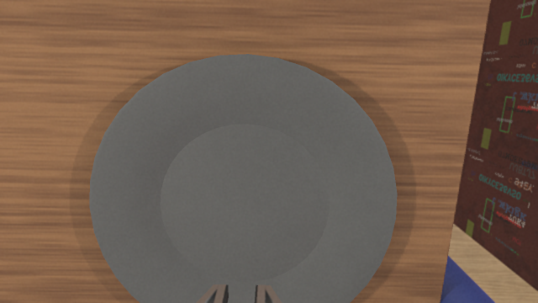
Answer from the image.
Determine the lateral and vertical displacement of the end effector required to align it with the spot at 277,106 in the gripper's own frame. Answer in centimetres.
Right by 1.3 centimeters and up by 4.0 centimeters
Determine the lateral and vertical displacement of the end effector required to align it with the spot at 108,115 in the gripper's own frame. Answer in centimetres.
Left by 11.8 centimeters and up by 3.2 centimeters
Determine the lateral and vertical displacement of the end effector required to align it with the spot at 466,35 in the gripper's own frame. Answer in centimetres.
Right by 15.4 centimeters and up by 9.1 centimeters
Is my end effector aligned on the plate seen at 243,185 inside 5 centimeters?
Yes
